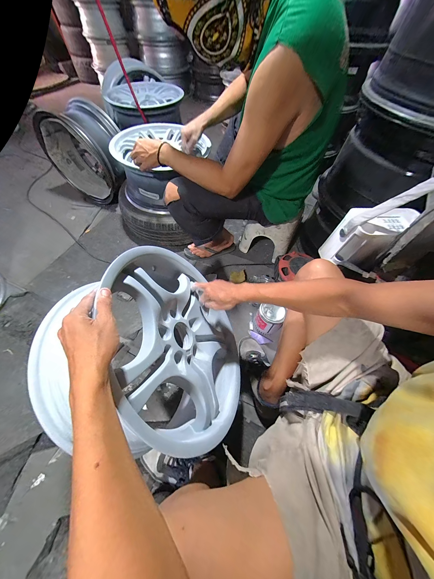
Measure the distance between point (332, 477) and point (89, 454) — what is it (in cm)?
34.2

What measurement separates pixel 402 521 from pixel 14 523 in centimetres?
86.8

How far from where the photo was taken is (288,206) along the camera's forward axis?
707 mm

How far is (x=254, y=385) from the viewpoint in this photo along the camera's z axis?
61.3cm

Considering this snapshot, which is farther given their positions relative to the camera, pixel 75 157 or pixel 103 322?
pixel 75 157

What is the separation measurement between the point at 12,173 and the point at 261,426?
199.0cm

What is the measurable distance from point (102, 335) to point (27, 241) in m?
1.166

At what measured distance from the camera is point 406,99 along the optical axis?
1.488ft

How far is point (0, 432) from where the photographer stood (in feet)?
1.994

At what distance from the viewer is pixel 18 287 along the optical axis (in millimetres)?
854

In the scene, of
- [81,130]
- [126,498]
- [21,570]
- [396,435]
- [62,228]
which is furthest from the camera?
[62,228]

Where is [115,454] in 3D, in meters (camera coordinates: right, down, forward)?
(-0.095, 0.154, 0.182)

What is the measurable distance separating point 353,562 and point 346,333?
1.081 feet

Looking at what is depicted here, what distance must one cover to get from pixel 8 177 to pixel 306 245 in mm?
1863

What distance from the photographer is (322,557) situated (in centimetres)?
23.9

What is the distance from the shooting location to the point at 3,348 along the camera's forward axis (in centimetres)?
72.6

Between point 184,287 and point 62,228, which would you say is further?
point 62,228

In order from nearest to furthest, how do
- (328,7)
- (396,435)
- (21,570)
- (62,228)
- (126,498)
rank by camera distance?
(126,498) → (396,435) → (328,7) → (21,570) → (62,228)

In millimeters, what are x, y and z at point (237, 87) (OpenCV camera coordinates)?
(74, -716, 692)

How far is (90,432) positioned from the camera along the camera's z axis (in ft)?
0.589

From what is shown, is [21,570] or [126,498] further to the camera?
[21,570]

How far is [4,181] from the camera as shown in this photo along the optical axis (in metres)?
1.222

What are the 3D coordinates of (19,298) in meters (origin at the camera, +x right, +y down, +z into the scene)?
(-0.828, 0.037, 0.821)
